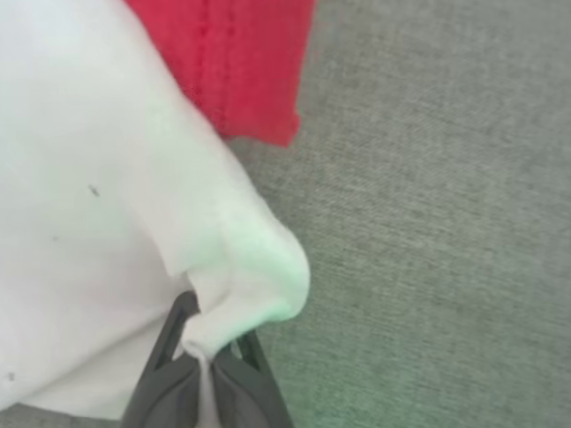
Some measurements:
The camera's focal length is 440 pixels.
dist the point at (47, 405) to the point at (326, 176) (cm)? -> Roughly 9.3 cm
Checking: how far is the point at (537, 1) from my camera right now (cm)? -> Roughly 14.9 cm
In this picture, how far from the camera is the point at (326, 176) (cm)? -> Roughly 12.2 cm
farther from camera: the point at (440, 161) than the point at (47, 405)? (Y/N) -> Y
